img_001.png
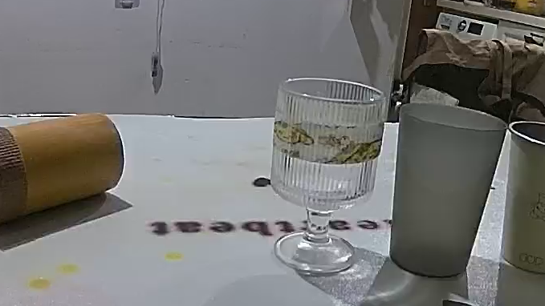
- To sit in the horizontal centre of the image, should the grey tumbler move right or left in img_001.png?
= left
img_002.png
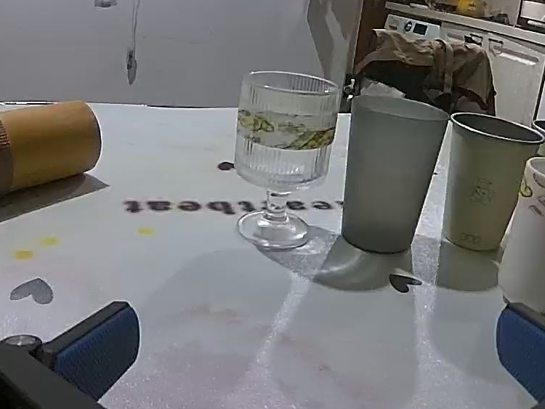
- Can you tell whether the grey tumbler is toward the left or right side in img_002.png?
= right
